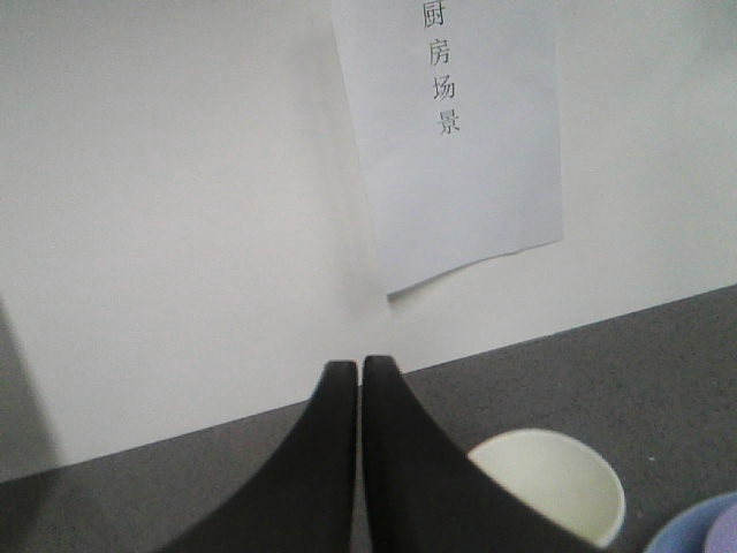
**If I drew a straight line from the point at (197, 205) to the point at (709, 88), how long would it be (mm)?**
Around 527 mm.

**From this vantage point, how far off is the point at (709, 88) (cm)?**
It's roughly 57.9 cm from the lens.

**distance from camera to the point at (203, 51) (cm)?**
51.2 cm or so.

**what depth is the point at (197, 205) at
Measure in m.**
0.564 m from the camera.

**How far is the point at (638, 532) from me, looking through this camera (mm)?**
412 mm or so.

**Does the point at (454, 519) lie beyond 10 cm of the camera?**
No

